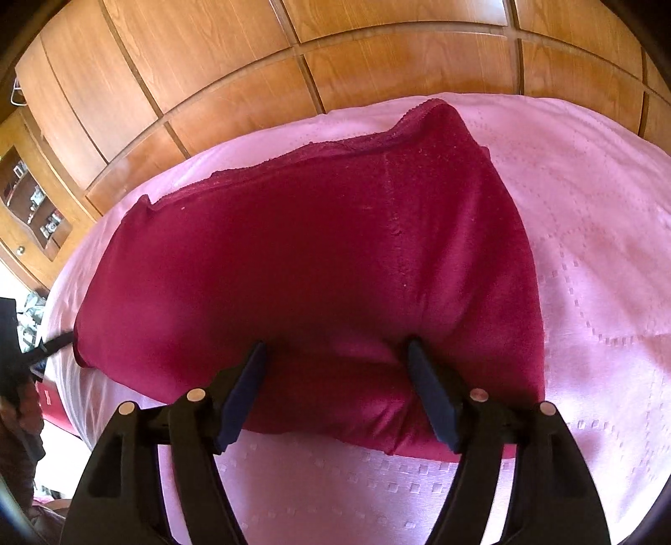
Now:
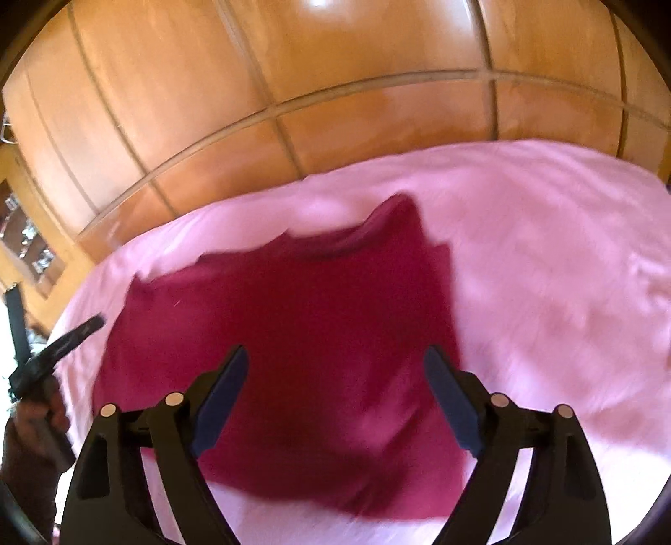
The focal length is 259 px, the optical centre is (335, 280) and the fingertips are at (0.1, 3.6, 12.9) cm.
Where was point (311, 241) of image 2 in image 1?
[336, 144]
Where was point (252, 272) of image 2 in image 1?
[267, 179]
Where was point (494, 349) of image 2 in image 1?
[546, 247]
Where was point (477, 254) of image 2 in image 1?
[513, 169]
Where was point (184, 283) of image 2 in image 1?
[193, 197]
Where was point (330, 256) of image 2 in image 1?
[358, 156]
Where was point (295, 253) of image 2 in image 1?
[318, 156]
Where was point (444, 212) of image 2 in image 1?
[476, 135]
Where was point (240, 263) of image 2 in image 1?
[255, 172]
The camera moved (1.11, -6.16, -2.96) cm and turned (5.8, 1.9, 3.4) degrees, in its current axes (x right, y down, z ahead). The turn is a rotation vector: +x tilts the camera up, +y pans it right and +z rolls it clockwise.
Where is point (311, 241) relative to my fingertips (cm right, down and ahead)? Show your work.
Match in image 1: (336, 144)
Lens distortion: too large to triangulate
Depth ~ 25.3 cm
Right of the camera = (x - centre x) * depth / focal length = (311 - 335) * 25.3 / 259 = -2.3 cm
Down from the camera = (y - centre y) * depth / focal length = (241 - 280) * 25.3 / 259 = -3.8 cm
Offset = (right, down, depth) - fingertips = (-2.3, -3.8, 25.3) - (0.1, 3.6, 12.9) = (-2.4, -7.4, 12.4) cm
Is that point where the fingertips would close? no
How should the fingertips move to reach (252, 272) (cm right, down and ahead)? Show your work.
Match in image 1: (267, 179)
Lens distortion: too large to triangulate
Depth ~ 24.3 cm
Right of the camera ~ -8.1 cm
Down from the camera ~ -0.8 cm
Offset = (right, down, depth) - fingertips = (-8.1, -0.8, 24.3) - (0.1, 3.6, 12.9) = (-8.2, -4.4, 11.4) cm
Is that point where the fingertips would close? no
